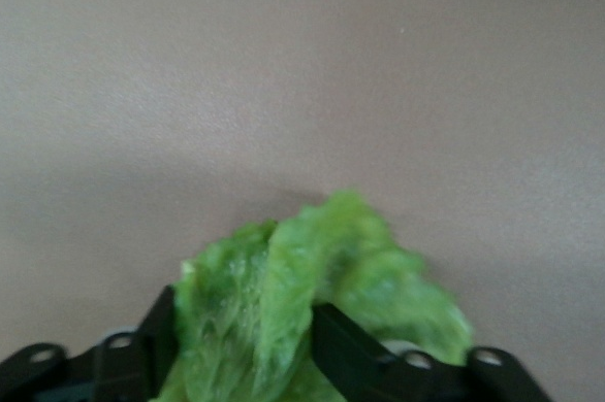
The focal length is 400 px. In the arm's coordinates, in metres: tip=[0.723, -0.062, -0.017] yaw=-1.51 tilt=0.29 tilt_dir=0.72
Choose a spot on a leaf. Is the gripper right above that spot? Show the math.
Leaf: at (299, 309)
Spot straight below the gripper: (255, 307)
Offset right in the image ≈ 0.024 m
Offset up in the image ≈ 0.010 m
Image right, in the arm's axes = (cos(yaw), sin(yaw)) = (cos(-1.51), sin(-1.51)) = (0.061, -0.998)
Image up, in the arm's axes = (-sin(yaw), cos(yaw)) = (0.998, 0.061)
Move = offset right × image right + offset up × image up = 0.024 × (0.061, -0.998) + 0.010 × (0.998, 0.061) = (0.011, -0.023) m
Target = tip + move = (0.723, -0.062) + (0.011, -0.023) = (0.734, -0.085) m
Distance to move = √(0.011² + (-0.023)²) = 0.025 m
Lined up (within 0.02 m)? 0.025 ≥ 0.02, so no
